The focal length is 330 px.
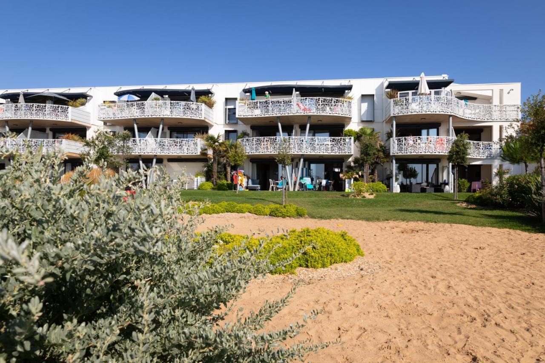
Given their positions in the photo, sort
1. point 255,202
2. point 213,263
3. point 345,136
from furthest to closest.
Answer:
point 345,136 → point 255,202 → point 213,263

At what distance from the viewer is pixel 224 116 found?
27984 millimetres

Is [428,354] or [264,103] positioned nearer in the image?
[428,354]

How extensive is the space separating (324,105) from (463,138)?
32.0ft

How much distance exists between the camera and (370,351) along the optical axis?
10.8 ft

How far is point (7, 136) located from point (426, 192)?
78.9ft

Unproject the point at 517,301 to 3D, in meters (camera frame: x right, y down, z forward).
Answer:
(3.22, 1.58, 4.31)

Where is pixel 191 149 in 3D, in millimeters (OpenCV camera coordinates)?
(-6274, -2503, 25469)

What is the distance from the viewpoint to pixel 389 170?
81.8 feet

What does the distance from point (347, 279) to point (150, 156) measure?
25.0 meters

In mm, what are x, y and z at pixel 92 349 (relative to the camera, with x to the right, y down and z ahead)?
(-794, 739, 1450)

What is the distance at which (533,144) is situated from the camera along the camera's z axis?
32.2 ft

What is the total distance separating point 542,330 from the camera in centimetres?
357

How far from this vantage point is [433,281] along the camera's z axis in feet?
16.7

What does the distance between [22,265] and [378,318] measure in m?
3.78

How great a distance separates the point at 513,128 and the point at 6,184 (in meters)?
24.3

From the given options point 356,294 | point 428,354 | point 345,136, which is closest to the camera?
point 428,354

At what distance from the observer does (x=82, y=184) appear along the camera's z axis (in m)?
1.86

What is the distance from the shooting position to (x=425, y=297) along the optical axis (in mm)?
4477

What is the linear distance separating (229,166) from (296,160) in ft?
17.6

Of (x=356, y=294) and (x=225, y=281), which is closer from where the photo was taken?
(x=225, y=281)

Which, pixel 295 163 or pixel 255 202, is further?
pixel 295 163

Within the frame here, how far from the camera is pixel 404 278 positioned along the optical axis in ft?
17.1
